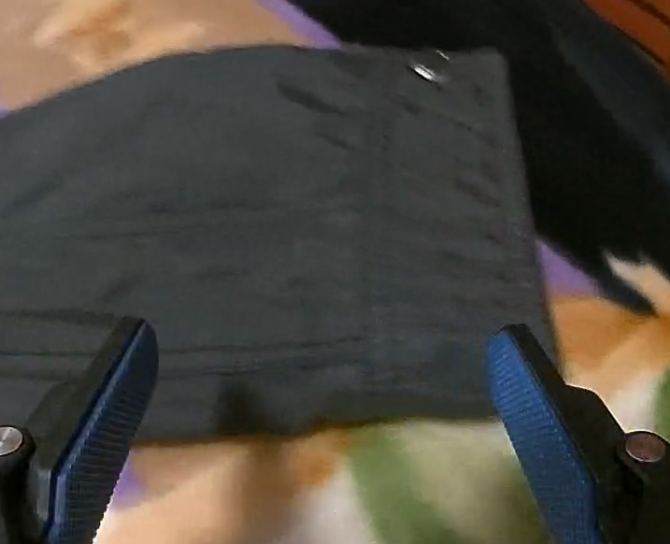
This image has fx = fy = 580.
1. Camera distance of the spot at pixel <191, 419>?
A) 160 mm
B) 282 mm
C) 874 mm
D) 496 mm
A
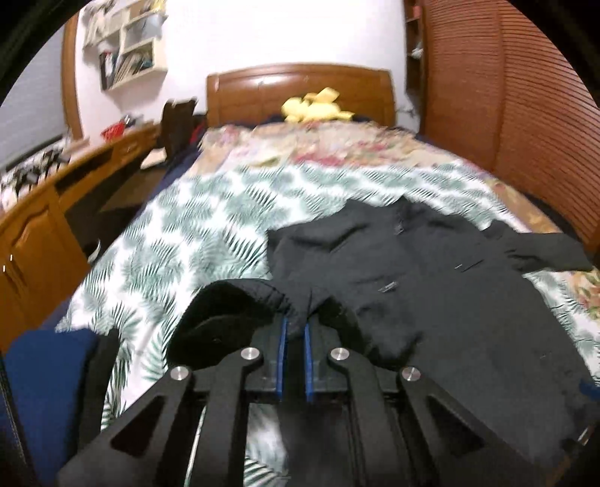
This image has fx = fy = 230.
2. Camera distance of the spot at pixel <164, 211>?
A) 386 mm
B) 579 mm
B
